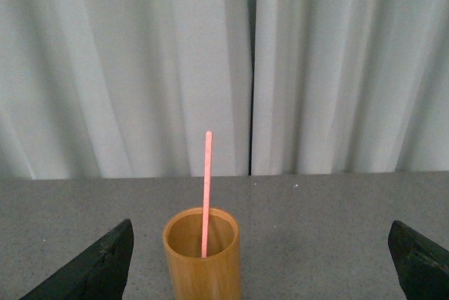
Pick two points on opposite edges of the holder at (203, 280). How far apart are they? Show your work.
True size ~ 7.4 cm
Edge pixels: (169, 272), (239, 270)
Size in the image = sqrt((239 - 169)**2 + (272 - 270)**2) = 70 px
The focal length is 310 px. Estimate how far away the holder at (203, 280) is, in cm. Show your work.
Depth = focal length * true size / size in the image = 310 * 7.4 / 70 = 32.8 cm
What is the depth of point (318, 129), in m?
0.625
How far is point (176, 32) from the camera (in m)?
0.514
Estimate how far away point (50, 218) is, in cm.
55.3
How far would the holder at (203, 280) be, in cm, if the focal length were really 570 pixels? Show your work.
Depth = focal length * true size / size in the image = 570 * 7.4 / 70 = 60.3 cm
